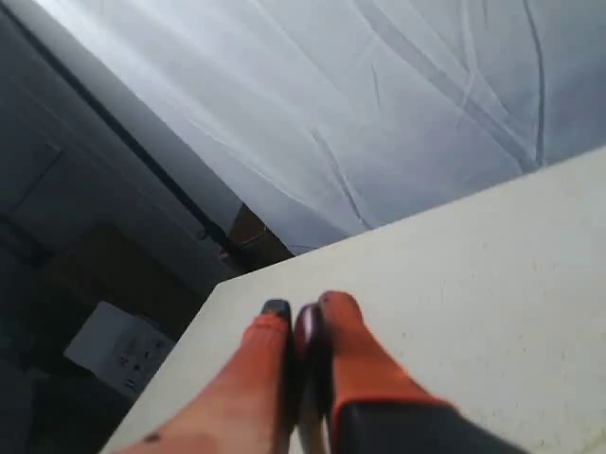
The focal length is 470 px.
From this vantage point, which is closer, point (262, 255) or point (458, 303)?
point (458, 303)

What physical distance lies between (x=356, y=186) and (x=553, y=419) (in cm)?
48.7

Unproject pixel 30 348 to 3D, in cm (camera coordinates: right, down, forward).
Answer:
(-104.5, 54.3, 181.7)

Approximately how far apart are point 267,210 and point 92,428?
109.0 centimetres

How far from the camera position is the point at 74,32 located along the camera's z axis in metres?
0.746

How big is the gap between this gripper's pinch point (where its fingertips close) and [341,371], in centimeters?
4.0

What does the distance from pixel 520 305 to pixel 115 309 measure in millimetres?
1283

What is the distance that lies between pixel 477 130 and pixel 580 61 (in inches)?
5.25

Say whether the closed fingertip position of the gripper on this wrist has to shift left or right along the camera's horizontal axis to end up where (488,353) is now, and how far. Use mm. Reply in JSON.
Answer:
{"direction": "right", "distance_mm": 135}

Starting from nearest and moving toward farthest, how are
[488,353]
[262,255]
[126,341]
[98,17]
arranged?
[488,353] < [98,17] < [262,255] < [126,341]

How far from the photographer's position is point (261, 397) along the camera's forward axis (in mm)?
73

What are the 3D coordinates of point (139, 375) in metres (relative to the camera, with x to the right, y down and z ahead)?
(-0.473, 0.490, 1.372)

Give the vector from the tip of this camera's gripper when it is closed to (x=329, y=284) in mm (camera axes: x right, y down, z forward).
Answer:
(33, 60, 454)

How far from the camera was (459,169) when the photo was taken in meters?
0.643

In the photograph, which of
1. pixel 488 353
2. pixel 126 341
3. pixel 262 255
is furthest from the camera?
pixel 126 341

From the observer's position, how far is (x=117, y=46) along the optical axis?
0.731m

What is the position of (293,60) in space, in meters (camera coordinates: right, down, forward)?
(-0.012, -0.202, 0.637)

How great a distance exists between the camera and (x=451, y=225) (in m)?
0.491

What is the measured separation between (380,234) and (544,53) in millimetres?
270

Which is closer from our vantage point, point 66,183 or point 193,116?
point 193,116

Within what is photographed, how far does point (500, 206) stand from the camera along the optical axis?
0.458 meters

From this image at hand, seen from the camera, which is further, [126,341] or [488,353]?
[126,341]

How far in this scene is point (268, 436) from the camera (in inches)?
2.45

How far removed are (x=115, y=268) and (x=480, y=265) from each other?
142.9cm

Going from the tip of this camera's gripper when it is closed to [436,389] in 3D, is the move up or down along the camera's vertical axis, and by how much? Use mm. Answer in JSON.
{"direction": "down", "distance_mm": 102}

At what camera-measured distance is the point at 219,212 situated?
1238mm

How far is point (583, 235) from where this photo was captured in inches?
14.33
